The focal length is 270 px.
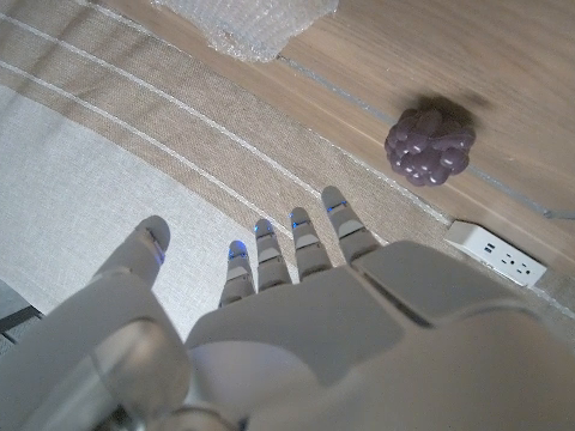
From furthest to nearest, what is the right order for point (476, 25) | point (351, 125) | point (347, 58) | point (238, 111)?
point (238, 111)
point (351, 125)
point (347, 58)
point (476, 25)

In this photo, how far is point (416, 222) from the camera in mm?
638

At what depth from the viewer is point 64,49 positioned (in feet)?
2.051

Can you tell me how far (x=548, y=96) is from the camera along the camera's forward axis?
0.195m

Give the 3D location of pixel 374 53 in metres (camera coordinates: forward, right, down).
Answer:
(0.244, 0.071, -0.126)

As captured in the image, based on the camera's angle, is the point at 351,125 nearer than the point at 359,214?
Yes

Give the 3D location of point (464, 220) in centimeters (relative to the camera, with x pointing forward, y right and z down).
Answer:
(59.4, 34.2, 1.1)

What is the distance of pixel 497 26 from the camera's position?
167 millimetres

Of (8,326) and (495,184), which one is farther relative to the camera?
(8,326)

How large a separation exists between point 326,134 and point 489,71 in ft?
1.291

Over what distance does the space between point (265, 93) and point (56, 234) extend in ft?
2.280

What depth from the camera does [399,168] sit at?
0.935 ft

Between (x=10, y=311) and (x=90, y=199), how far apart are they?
1.231 metres

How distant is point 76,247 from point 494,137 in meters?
0.901

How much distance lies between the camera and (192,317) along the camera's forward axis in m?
0.685

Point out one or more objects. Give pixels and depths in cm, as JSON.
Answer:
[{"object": "white power strip", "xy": [496, 250], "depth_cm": 55.9}, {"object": "ball", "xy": [428, 143], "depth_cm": 25.0}]

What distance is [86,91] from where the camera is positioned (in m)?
0.636

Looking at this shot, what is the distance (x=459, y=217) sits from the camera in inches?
23.17
